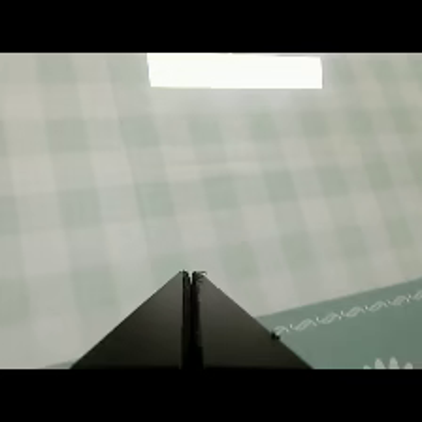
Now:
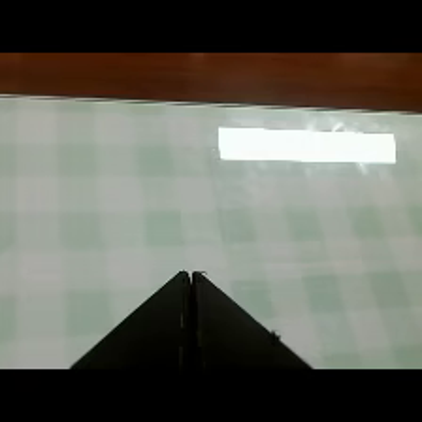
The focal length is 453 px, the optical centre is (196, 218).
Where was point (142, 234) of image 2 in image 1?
[46, 144]
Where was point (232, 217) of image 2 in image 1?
[135, 127]
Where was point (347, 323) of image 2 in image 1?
[242, 218]
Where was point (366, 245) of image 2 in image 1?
[260, 150]
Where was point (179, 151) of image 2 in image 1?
[80, 64]
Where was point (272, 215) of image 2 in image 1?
[173, 125]
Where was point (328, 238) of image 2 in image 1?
[226, 144]
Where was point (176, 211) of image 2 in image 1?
[79, 122]
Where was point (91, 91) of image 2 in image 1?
out of view
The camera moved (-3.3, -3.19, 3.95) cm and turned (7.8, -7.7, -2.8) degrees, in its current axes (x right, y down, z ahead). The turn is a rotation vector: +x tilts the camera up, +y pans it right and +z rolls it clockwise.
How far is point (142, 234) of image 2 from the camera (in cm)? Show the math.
Match in image 1: (46, 144)
Lens distortion: small
With the camera's turn undone = (46, 144) rotated by (-7.8, 7.7, 2.8) degrees = (115, 202)
Disparity in y = 202 - 234 = -32 px
Pixels from centre = 202 - 218 = -16 px
Depth = (focal length × move down - pixels from centre × move ahead) / disparity = (453 × (-3.19) - (-16) × 3.95) / (-32) = (-1445.07 - (-63.2)) / (-32) = -1381.87 / (-32) = 43.2 cm
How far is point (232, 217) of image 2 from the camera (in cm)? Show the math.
Match in image 1: (135, 127)
Lens distortion: small
With the camera's turn undone = (135, 127) rotated by (-7.8, 7.7, 2.8) degrees = (200, 189)
Disparity in x = 200 - 232 = -32 px
Pixels from centre = 200 - 196 = 4 px
Depth = (focal length × move right - pixels from centre × move ahead) / disparity = (453 × (-3.3) - 4 × 3.95) / (-32) = (-1494.9 - 15.8) / (-32) = -1510.7 / (-32) = 47.2 cm
